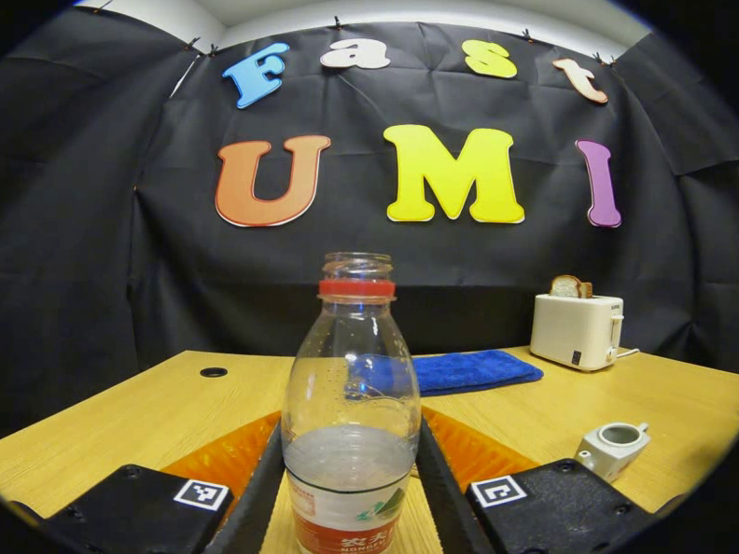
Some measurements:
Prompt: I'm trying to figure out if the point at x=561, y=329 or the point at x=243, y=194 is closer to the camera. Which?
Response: The point at x=561, y=329.

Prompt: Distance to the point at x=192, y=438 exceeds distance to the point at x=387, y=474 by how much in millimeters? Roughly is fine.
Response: 148 mm.

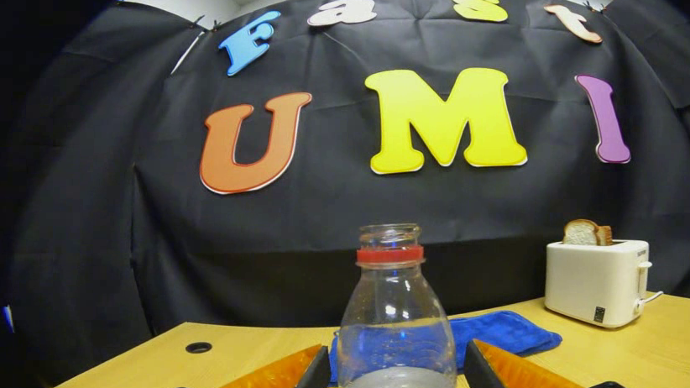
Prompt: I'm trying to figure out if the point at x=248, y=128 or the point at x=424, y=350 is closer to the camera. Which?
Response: The point at x=424, y=350.

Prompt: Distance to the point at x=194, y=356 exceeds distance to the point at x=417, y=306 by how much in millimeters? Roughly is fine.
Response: 219 mm.

